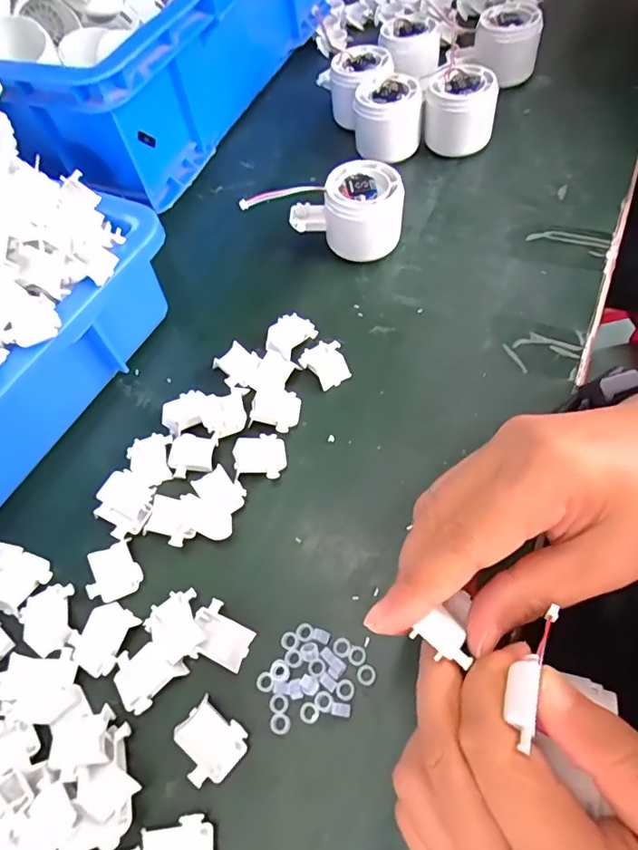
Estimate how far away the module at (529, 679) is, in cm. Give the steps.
Edges: (552, 604), (522, 753)
Real size ≈ 5.1 cm
Apparent size = √((552 − 522)² + (753 − 604)²) = 152 px
Focal length ≈ 520 px
Distance from the camera = focal length × real size ÷ apparent size = 520 × 5.1 ÷ 152 = 17.4 cm
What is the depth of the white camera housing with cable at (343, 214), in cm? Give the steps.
Edges: (246, 210), (383, 162)
Real size ≈ 11.2 cm
Apparent size = √((383 − 246)² + (210 − 162)²) = 145 px
Distance from the camera = focal length × real size ÷ apparent size = 520 × 11.2 ÷ 145 = 40.2 cm
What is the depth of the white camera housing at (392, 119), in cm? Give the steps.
Edges: (394, 73), (393, 164)
Real size ≈ 8.0 cm
Apparent size = √((394 − 393)² + (164 − 73)²) = 91 px
Distance from the camera = focal length × real size ÷ apparent size = 520 × 8.0 ÷ 91 = 45.7 cm
